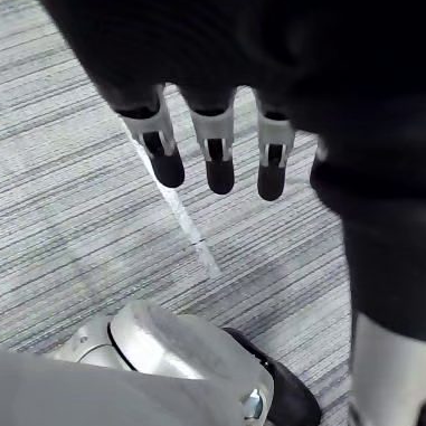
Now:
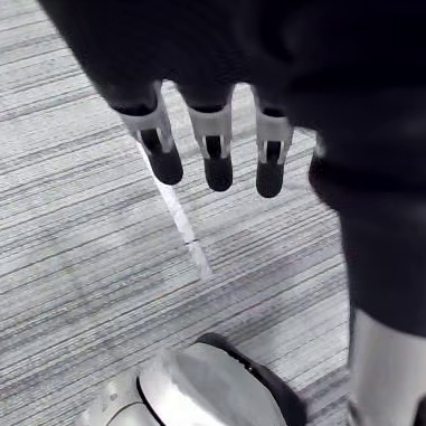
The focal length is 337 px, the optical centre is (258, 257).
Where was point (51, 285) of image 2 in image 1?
[64, 295]
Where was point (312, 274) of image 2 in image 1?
[319, 265]
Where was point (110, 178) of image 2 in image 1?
[113, 186]
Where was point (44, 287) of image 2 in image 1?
[57, 297]
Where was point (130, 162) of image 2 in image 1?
[131, 169]
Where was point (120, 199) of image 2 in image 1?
[124, 206]
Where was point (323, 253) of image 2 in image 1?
[328, 245]
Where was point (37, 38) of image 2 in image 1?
[32, 56]
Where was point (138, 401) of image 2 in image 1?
moved
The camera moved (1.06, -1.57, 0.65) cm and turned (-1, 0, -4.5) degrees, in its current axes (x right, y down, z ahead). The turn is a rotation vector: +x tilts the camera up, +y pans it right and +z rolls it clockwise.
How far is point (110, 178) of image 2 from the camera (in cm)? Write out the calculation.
Match in image 1: (113, 186)
Lens distortion: small
With the camera's turn undone = (113, 186) rotated by (1, 0, 4.5) degrees = (119, 169)
Parallax in x = 119 - 110 = 9 px, too small to triangulate
Estimated depth ≈ 50.9 cm
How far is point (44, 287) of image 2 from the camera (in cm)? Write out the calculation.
Match in image 1: (57, 297)
Lens distortion: small
With the camera's turn undone = (57, 297) rotated by (1, 0, 4.5) degrees = (55, 275)
Parallax in y = 275 - 287 = -12 px
Pixels from centre = 275 - 257 = 18 px
Depth = (focal length × move down - pixels from centre × move ahead) / parallax = (337 × (-1.57) - 18 × 0.65) / (-12) = (-529.09 - 11.7) / (-12) = -540.79 / (-12) = 45.1 cm
